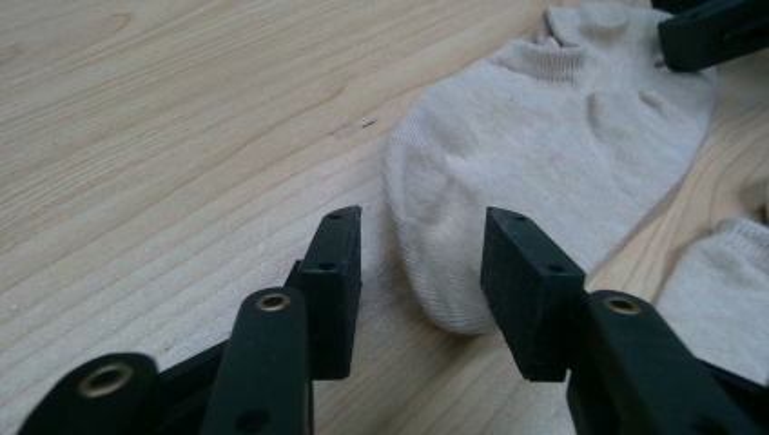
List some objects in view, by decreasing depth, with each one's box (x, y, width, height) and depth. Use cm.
- beige sock: [384, 2, 332, 332], 14.6 cm
- beige sock: [658, 219, 111, 165], 11.8 cm

